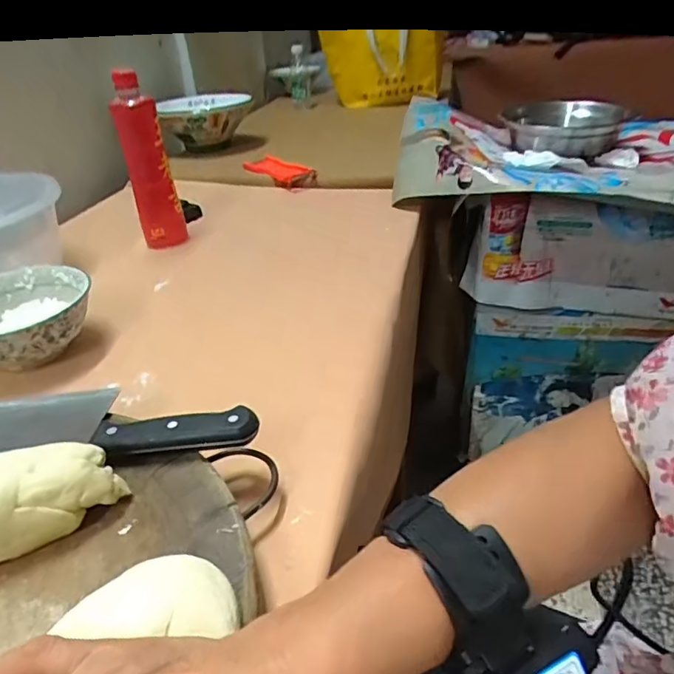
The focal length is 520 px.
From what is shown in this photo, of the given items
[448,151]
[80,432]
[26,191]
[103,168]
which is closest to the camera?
[80,432]

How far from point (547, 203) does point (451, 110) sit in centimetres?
27.3

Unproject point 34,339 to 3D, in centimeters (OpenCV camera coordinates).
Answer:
(-27.9, 0.2, 48.4)

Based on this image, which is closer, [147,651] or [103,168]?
[147,651]

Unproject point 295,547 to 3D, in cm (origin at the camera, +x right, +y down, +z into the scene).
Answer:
(-2.6, 13.5, 33.4)

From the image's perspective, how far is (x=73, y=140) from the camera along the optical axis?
908 mm

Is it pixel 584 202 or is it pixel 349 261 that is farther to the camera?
pixel 349 261

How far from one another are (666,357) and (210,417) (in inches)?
10.50

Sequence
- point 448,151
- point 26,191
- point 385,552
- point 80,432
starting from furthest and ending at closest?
point 448,151 > point 26,191 > point 80,432 > point 385,552

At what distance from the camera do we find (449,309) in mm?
948

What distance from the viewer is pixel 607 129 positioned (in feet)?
2.640

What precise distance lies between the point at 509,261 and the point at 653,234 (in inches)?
8.11

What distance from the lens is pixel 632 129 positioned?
88.0cm

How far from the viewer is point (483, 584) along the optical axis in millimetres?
200

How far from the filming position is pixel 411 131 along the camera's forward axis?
878 millimetres

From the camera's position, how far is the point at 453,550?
0.209 m

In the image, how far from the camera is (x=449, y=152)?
2.666 ft

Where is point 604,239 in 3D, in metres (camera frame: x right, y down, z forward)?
(0.409, -0.148, 0.800)

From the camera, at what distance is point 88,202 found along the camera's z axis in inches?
39.59

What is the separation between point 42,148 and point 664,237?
3.408ft

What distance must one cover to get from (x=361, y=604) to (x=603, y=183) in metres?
0.675

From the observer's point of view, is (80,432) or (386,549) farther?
(80,432)

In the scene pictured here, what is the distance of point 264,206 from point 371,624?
29.55 inches
